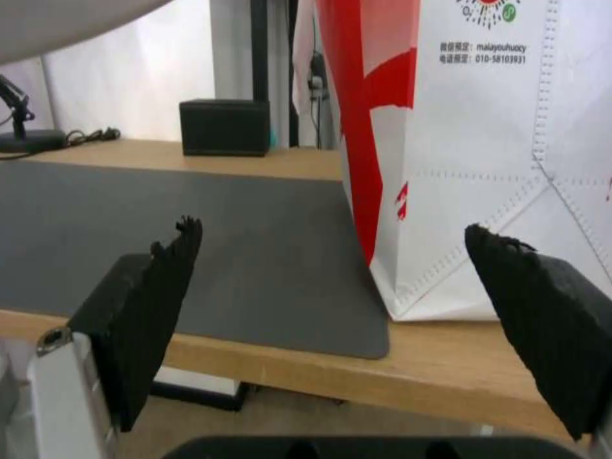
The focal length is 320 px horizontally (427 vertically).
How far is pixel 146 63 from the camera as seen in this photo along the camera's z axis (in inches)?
35.15

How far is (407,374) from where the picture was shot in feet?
0.665

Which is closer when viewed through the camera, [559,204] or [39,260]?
[559,204]

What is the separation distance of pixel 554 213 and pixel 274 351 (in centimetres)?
21.5

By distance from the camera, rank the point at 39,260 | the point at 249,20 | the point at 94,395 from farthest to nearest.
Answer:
the point at 249,20 > the point at 39,260 > the point at 94,395

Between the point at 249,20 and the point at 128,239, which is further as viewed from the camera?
the point at 249,20

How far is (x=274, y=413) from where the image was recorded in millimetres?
1240

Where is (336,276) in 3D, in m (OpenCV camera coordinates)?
(0.029, 0.034, 0.307)

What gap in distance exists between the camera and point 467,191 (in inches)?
8.99

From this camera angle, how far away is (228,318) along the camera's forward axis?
25.6 centimetres

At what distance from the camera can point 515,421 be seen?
19.1cm

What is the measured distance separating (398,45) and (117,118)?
3.237ft

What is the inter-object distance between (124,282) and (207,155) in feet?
2.362

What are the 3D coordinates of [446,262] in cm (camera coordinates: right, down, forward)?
(10.6, 1.9, 23.8)

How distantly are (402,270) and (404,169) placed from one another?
0.190 feet

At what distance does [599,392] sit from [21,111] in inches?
43.67

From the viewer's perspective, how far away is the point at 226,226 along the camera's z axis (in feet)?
1.339

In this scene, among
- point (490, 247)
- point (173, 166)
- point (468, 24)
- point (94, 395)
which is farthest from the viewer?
point (173, 166)

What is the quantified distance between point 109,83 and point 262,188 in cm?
69.2

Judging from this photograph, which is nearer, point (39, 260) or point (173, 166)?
point (39, 260)

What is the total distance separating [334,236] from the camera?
0.380 m

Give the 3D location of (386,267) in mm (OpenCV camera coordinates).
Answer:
(63, 22, 248)

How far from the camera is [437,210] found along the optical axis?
233 millimetres
